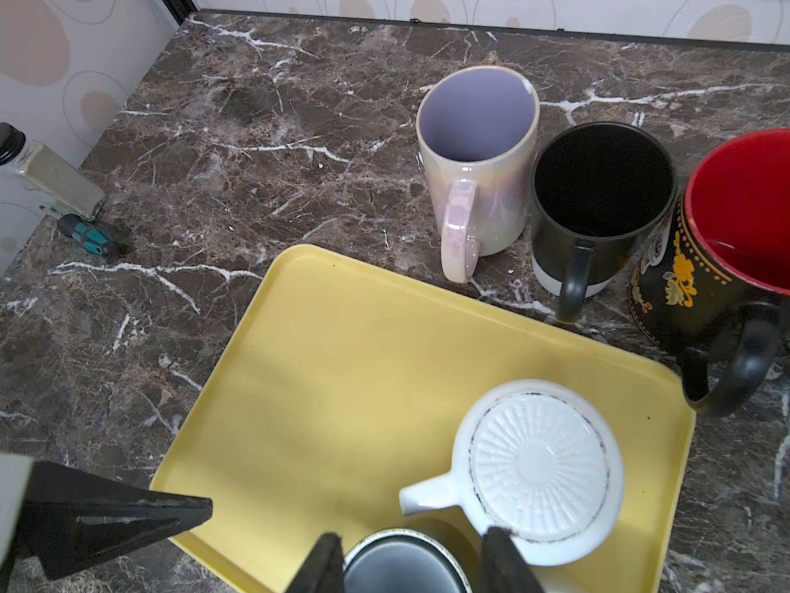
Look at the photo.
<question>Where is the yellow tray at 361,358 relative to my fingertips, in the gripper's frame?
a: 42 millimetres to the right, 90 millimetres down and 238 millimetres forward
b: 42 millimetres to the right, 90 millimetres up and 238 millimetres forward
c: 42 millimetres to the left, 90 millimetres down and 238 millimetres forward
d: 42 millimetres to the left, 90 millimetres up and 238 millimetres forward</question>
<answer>c</answer>
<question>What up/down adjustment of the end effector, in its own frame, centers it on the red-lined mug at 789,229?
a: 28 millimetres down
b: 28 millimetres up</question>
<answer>b</answer>
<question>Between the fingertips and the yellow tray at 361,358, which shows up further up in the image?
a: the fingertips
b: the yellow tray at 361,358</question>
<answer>b</answer>
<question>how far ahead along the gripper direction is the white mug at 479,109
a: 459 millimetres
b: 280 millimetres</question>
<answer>b</answer>
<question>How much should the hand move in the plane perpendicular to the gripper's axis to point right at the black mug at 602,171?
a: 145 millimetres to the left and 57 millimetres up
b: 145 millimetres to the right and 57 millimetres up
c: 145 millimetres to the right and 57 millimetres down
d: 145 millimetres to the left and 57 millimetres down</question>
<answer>b</answer>
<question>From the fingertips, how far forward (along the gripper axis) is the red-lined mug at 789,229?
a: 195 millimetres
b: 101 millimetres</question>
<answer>a</answer>
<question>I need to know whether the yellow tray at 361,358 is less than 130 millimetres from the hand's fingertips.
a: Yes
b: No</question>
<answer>b</answer>
